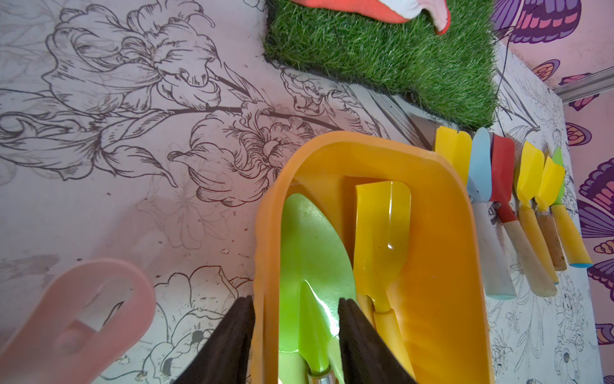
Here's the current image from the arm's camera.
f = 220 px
Horizontally, the shovel @ (384, 197) is offset from the gripper to the right.
Measured along the approach axis, the fingertips are short of the shallow yellow plastic storage box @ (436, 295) by 2 inches.
To be in line with the pink plastic scoop, the fingertips should slide 4 inches to the left.
The Euclidean distance from the gripper fingertips to the white handle @ (499, 290) is 10 inches.
